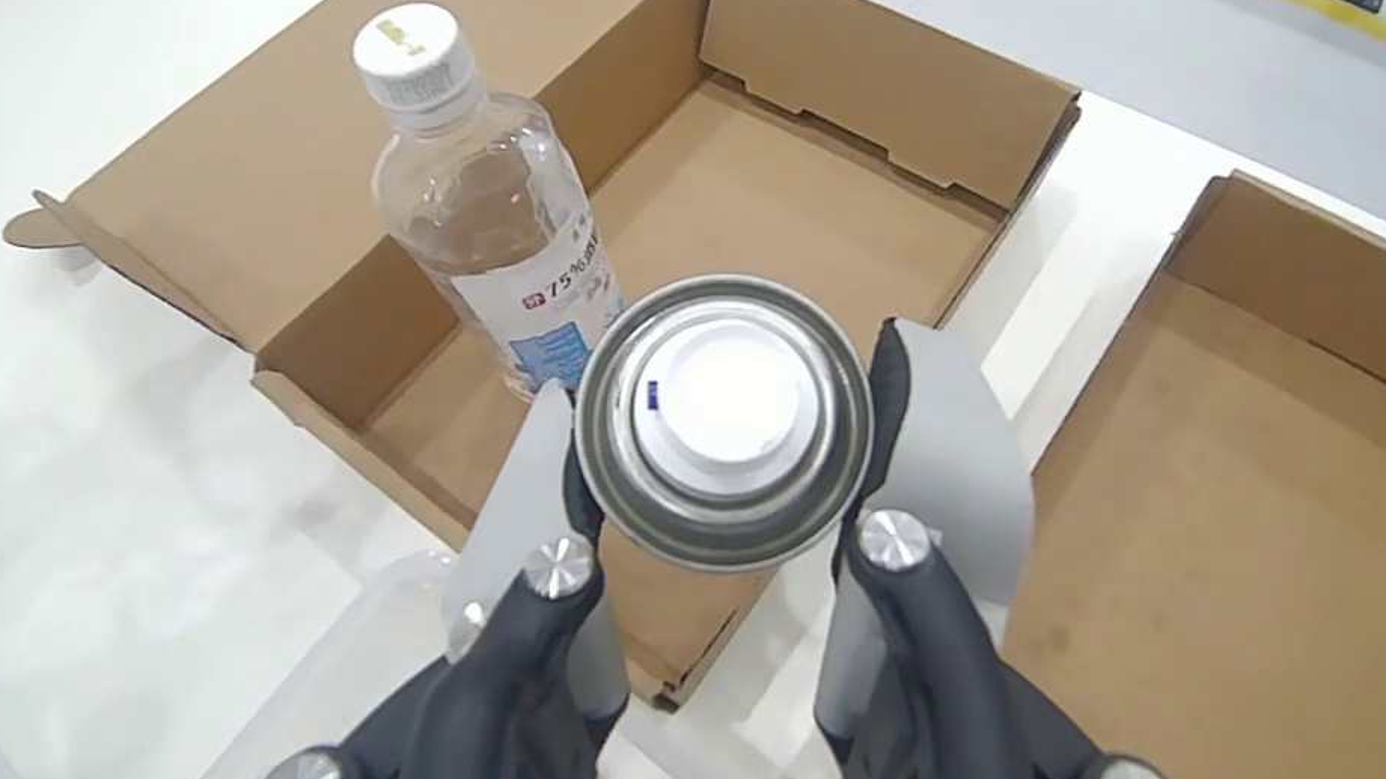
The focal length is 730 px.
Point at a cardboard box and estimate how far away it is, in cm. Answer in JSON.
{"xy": [1361, 558], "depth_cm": 29.4}
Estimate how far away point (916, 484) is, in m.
0.080
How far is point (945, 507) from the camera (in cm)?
8.0
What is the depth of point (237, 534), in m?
0.323
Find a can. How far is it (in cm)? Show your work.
Position in the image: (723, 419)
Opposite edges: (576, 424), (871, 424)
Apparent size = 871 − 576 = 295 px
True size ≈ 3.8 cm
Distance from the camera = focal length × true size / apparent size = 730 × 3.8 / 295 = 9.4 cm
